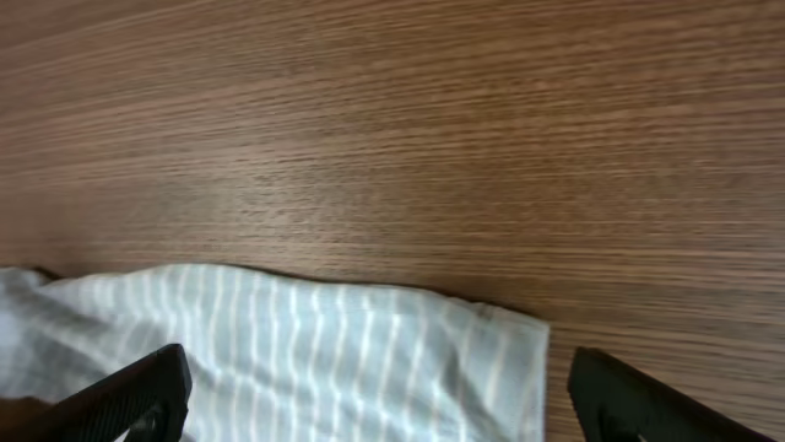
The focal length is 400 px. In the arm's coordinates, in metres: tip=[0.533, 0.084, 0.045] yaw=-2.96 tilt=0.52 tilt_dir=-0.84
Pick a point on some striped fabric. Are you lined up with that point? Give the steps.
Striped fabric: at (328, 361)
Going straight down, the gripper lands at: (431, 316)
Offset right in the picture ≈ -0.043 m
Offset up in the picture ≈ -0.022 m
Picture right, in the arm's axes = (cos(yaw), sin(yaw)) = (cos(-2.96), sin(-2.96)) = (-0.984, -0.181)
Picture up, in the arm's axes = (-sin(yaw), cos(yaw)) = (0.181, -0.984)
Move = offset right × picture right + offset up × picture up = -0.043 × (-0.984, -0.181) + (-0.022) × (0.181, -0.984) = (0.038, 0.029) m
New position = tip + move = (0.533, 0.084) + (0.038, 0.029) = (0.571, 0.113) m
Length of the move = √(0.038² + 0.029²) = 0.048 m
Lined up (within 0.02 m)? 0.048 ≥ 0.02, so no
